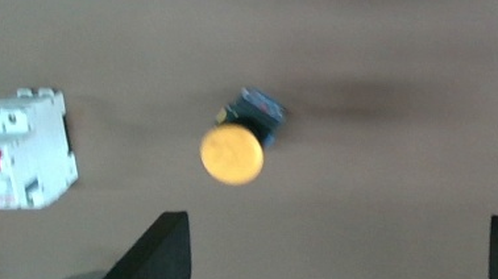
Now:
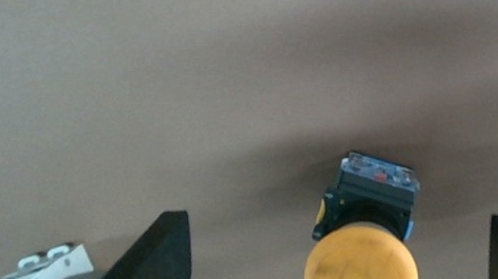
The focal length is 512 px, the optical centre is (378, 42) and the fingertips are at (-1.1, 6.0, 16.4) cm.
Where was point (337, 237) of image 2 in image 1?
[226, 129]
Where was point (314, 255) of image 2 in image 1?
[210, 135]
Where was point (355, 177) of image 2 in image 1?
[248, 103]
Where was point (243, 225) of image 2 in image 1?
[171, 111]
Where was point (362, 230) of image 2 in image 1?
[240, 130]
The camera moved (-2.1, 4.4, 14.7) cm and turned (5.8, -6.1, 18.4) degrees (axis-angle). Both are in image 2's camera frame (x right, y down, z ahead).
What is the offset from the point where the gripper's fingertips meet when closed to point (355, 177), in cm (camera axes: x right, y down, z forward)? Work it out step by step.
In image 1: (248, 103)
Lens distortion: small, but the parallax is too slight for a reliable depth
Estimated depth ~ 21.7 cm
Right of the camera = (x - centre x) * depth / focal length = (355 - 378) * 21.7 / 512 = -1.0 cm
Down from the camera = (y - centre y) * depth / focal length = (177 - 42) * 21.7 / 512 = 5.7 cm
From the fingertips = (right, down, depth) - fingertips = (-1.0, 5.7, 21.7) - (-1.1, 6.0, 16.4) = (0.1, -0.3, 5.3) cm
Would the fingertips close on that exact spot? no
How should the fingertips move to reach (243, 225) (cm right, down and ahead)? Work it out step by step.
In image 1: (171, 111)
Lens distortion: small, but the parallax is too slight for a reliable depth
Estimated depth ~ 25.4 cm
Right of the camera ~ -6.8 cm
Down from the camera ~ 9.2 cm
From the fingertips = (right, down, depth) - fingertips = (-6.8, 9.2, 25.4) - (-1.1, 6.0, 16.4) = (-5.7, 3.2, 9.0) cm
Would the fingertips close on that exact spot? no
